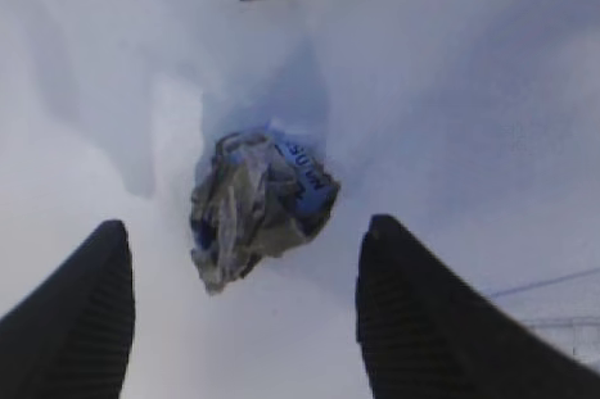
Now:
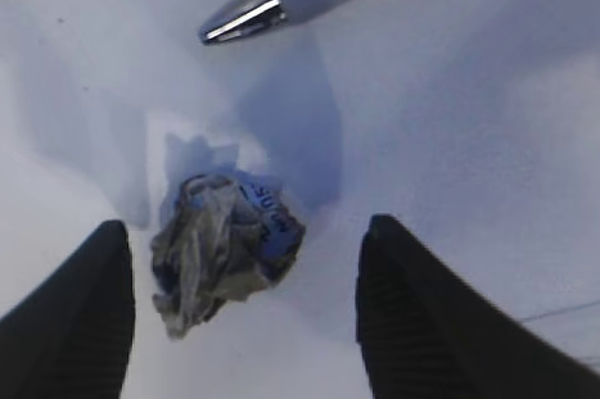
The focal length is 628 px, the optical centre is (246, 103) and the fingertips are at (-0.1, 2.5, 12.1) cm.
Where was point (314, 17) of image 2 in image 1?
out of view
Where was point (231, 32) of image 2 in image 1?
out of view
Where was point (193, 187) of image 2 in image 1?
[229, 145]
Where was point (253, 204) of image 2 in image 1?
[288, 162]
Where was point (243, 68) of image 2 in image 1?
[277, 25]
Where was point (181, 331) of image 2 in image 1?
[219, 285]
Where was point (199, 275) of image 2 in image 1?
[236, 231]
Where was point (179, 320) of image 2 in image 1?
[217, 273]
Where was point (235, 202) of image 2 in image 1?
[271, 158]
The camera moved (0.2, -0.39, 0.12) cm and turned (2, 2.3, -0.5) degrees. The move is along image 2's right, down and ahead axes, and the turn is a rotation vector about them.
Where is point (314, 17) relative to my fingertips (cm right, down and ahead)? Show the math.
Same point in image 1: out of view, so can't triangulate
Depth by eye ≈ 11.1 cm
Right of the camera = (x − centre x) × depth / focal length = (314 − 246) × 11.1 / 628 = 1.2 cm
Down from the camera = (y − centre y) × depth / focal length = (17 − 103) × 11.1 / 628 = -1.5 cm
Offset = (right, down, depth) − fingertips = (1.2, -1.5, 11.1) − (-0.1, 2.5, 12.1) = (1.3, -4.0, -1.0) cm
Between the fingers? no
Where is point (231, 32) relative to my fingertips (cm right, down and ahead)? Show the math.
Same point in image 1: out of view, so can't triangulate
Depth by eye ≈ 11.3 cm
Right of the camera = (x − centre x) × depth / focal length = (231 − 246) × 11.3 / 628 = -0.3 cm
Down from the camera = (y − centre y) × depth / focal length = (32 − 103) × 11.3 / 628 = -1.3 cm
Offset = (right, down, depth) − fingertips = (-0.3, -1.3, 11.3) − (-0.1, 2.5, 12.1) = (-0.2, -3.8, -0.8) cm
Between the fingers? no
